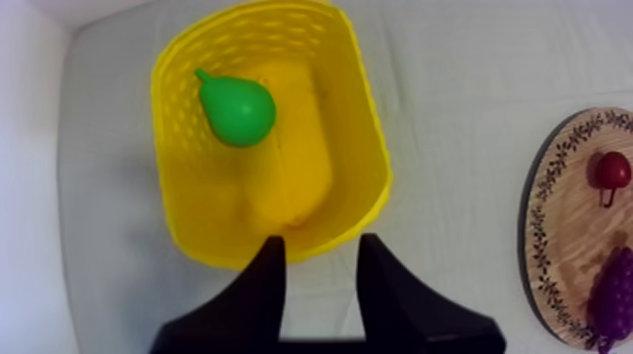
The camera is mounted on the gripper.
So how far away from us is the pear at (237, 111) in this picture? 33.7 centimeters
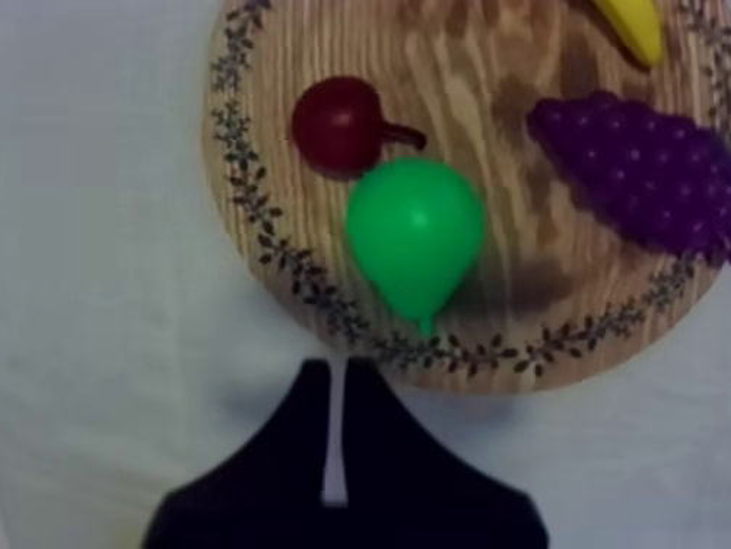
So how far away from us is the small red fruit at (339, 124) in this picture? 27.3 centimeters
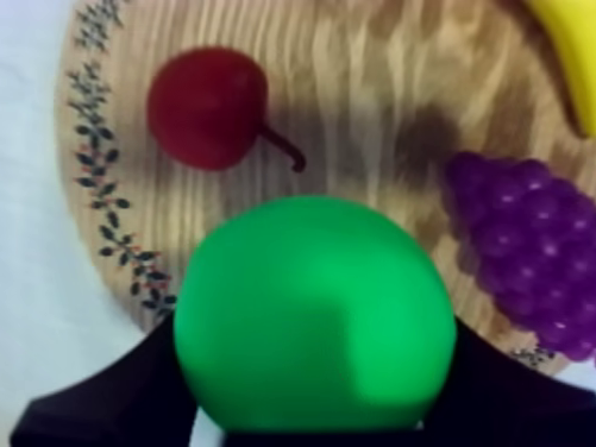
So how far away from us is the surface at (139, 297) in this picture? 22.9 centimeters
